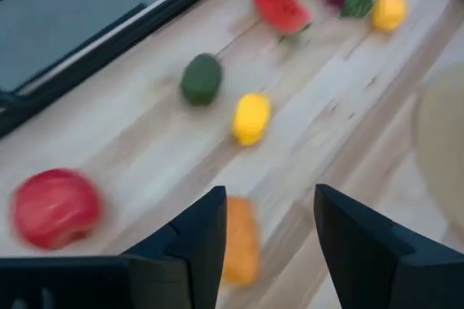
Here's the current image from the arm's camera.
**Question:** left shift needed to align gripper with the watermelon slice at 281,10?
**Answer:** No.

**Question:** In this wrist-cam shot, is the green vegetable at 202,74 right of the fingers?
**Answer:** No.

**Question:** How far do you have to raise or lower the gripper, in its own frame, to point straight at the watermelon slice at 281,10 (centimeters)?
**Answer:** 9.8 centimeters up.

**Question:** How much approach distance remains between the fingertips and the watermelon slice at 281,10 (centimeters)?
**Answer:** 38.9 centimeters.

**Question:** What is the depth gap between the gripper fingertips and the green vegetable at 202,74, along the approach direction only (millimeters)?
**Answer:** 291 millimeters.

